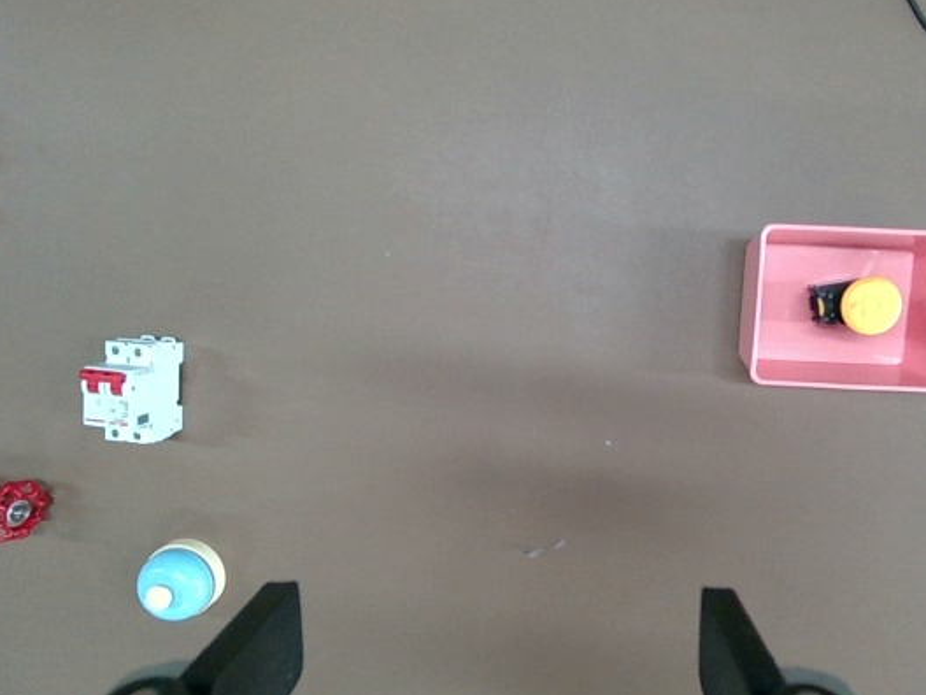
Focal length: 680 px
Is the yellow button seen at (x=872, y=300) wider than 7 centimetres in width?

no

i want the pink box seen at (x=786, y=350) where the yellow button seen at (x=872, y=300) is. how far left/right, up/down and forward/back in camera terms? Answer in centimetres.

2.7 centimetres right; 3.1 centimetres up; 8.7 centimetres back

